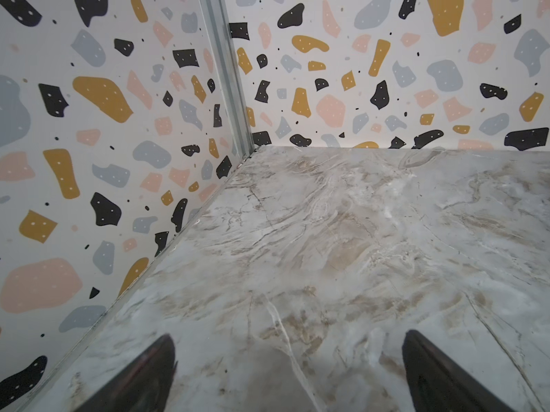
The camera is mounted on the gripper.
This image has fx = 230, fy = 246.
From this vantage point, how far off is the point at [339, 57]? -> 16.1 in
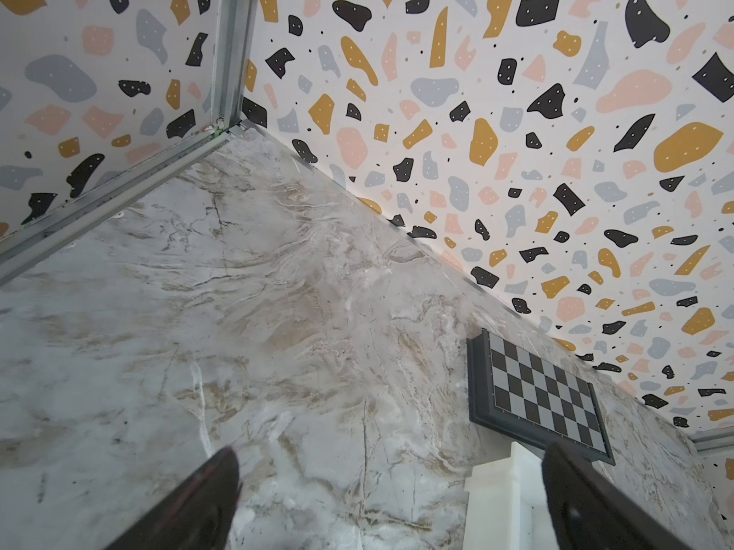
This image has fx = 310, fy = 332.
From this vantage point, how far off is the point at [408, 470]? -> 13.0 in
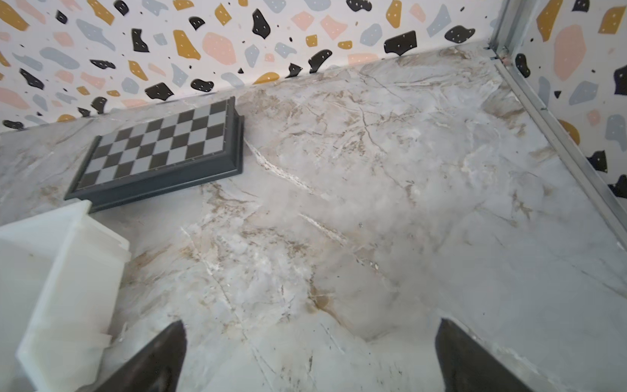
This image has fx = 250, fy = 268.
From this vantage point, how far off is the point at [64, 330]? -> 8.9 in
